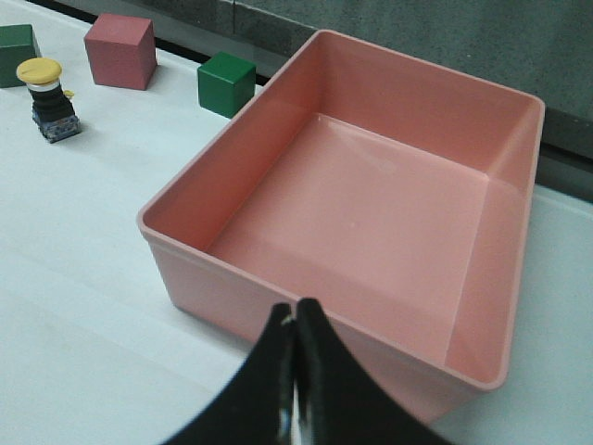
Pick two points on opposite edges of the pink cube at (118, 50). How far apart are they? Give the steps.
Real size ≈ 7.9 cm
Edges: (85, 46), (155, 55)
Size in pixels = √((155 - 85)² + (55 - 46)²) = 71 px
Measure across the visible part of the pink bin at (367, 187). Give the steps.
Real size ≈ 23.6 cm
Edges: (216, 137), (520, 277)
Size in pixels = √((520 - 216)² + (277 - 137)²) = 335 px
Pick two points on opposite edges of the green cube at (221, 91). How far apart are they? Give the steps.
Real size ≈ 6.6 cm
Edges: (214, 111), (235, 56)
Size in pixels = √((235 - 214)² + (111 - 56)²) = 59 px
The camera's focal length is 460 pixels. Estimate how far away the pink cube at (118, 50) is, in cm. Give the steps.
Distance from the camera = focal length × real size / size in pixels = 460 × 7.9 / 71 = 51.2 cm
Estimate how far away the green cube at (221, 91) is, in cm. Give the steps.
Distance from the camera = focal length × real size / size in pixels = 460 × 6.6 / 59 = 51.5 cm
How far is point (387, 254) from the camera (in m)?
0.422
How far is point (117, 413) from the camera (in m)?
0.309
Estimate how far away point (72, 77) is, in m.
0.547
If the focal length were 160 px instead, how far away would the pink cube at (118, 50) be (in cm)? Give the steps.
Distance from the camera = focal length × real size / size in pixels = 160 × 7.9 / 71 = 17.8 cm
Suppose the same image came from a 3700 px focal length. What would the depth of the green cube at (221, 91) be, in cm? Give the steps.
Distance from the camera = focal length × real size / size in pixels = 3700 × 6.6 / 59 = 413.9 cm
